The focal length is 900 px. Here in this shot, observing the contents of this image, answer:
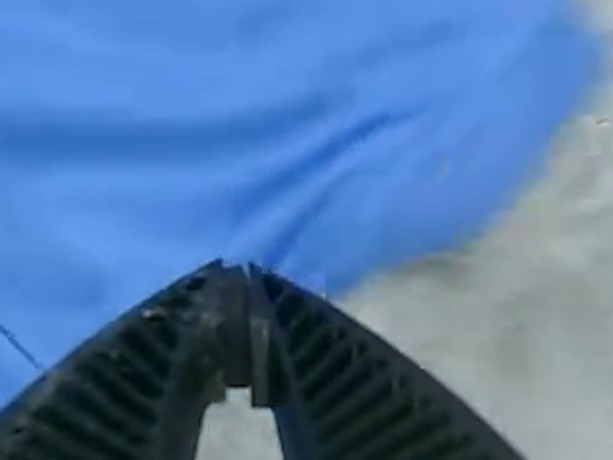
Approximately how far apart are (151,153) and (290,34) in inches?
1.41

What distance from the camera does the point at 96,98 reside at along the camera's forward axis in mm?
172

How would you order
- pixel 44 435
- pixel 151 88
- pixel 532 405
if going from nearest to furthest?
pixel 44 435 → pixel 151 88 → pixel 532 405

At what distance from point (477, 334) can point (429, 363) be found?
0.012 metres

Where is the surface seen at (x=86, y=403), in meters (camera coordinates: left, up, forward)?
(0.024, -0.019, 0.101)

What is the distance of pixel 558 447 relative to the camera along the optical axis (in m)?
0.215

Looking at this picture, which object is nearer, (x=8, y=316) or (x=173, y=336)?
(x=173, y=336)

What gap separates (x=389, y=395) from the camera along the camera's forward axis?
104 mm

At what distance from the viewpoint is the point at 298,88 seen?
0.580 ft

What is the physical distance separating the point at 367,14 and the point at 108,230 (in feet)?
0.220

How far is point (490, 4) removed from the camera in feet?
0.584

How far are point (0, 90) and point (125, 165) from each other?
0.027 meters

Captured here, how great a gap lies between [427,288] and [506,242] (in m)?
0.020

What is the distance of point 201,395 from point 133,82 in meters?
0.077

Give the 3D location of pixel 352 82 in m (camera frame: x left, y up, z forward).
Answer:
(-0.009, 0.030, 0.178)

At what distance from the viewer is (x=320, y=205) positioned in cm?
18.5

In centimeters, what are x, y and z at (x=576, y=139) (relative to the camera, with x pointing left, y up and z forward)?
(-5.7, 1.9, 19.1)

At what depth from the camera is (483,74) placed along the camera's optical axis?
18.2 centimetres

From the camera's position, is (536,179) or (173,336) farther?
(536,179)

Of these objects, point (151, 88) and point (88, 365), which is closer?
point (88, 365)

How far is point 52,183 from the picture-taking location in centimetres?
17.7

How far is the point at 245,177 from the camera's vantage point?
0.181m

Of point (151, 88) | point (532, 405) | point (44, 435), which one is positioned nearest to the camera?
point (44, 435)
